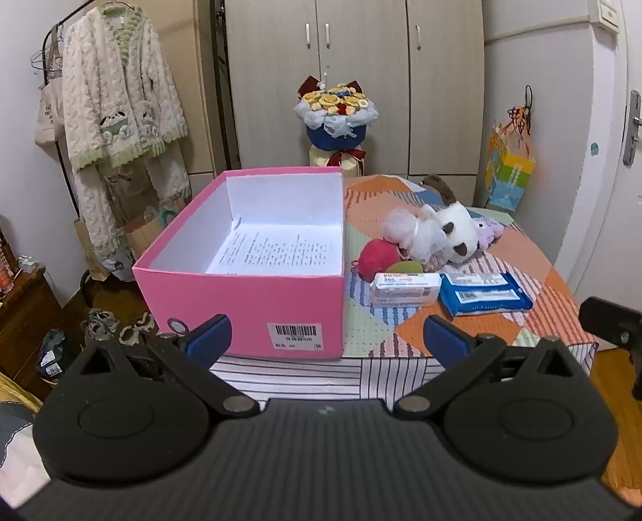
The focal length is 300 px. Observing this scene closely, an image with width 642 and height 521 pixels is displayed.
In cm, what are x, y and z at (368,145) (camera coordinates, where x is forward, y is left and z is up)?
(115.6, -18.1, 40.7)

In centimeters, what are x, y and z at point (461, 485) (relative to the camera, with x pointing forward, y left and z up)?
(3.4, -2.3, -4.0)

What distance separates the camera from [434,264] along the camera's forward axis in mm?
391

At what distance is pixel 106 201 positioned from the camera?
870 millimetres

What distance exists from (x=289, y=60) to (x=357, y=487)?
1198mm

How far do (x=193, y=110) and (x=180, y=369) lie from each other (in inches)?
53.45

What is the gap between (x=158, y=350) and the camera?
77 mm

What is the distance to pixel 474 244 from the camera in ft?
1.267

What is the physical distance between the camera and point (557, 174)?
2.140 feet

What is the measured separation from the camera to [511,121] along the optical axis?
0.811m

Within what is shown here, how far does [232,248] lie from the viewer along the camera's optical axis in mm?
471

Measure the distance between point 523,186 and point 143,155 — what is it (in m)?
1.357

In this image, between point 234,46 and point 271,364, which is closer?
point 271,364

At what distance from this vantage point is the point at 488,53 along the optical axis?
37.79 inches

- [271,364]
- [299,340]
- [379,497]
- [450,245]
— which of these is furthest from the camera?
[450,245]

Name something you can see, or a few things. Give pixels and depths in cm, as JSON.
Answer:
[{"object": "open pink box", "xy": [240, 304], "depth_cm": 25.0}, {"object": "red ball", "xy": [375, 258], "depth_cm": 38.4}]

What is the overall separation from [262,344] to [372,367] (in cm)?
11.4

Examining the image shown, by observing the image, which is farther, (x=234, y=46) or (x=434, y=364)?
(x=234, y=46)
